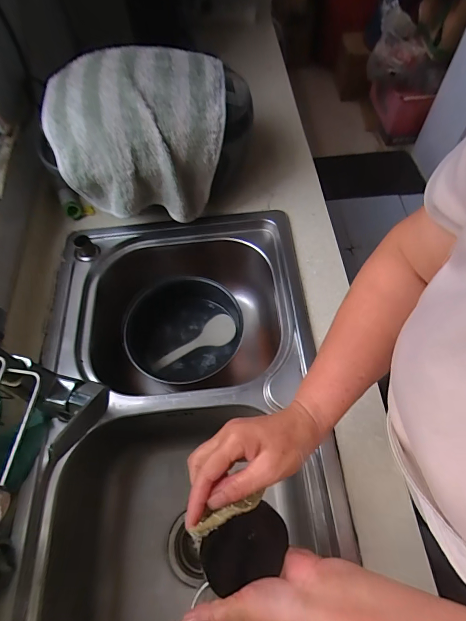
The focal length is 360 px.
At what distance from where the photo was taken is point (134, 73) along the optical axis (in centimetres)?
51.6

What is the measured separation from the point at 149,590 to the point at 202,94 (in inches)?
29.58

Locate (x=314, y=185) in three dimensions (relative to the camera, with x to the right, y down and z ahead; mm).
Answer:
(153, -237, 679)

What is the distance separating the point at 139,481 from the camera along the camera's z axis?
614 mm

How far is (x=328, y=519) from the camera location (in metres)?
0.424

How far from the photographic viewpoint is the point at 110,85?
19.91 inches

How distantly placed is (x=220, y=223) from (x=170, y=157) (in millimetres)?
159

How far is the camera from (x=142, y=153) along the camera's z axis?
1.668ft

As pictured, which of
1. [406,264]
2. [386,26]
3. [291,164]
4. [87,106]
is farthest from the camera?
[386,26]

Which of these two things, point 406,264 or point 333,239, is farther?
point 333,239

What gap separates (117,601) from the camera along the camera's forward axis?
0.546 m

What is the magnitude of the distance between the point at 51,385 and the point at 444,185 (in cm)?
43.4

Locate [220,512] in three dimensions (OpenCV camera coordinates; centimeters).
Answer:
(-1.0, 17.0, 30.2)

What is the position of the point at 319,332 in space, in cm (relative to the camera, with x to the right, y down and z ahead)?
(12.8, 3.3, 53.1)

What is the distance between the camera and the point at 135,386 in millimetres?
684

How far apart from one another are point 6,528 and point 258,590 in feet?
1.039

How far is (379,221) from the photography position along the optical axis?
5.525ft

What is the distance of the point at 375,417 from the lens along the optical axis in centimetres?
46.4

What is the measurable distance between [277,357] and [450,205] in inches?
13.08

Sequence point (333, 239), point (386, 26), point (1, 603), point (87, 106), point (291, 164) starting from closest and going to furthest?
point (1, 603), point (87, 106), point (333, 239), point (291, 164), point (386, 26)

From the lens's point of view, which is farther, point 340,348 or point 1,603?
point 1,603

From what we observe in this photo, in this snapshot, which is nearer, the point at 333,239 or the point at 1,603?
the point at 1,603

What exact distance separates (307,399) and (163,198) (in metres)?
0.394
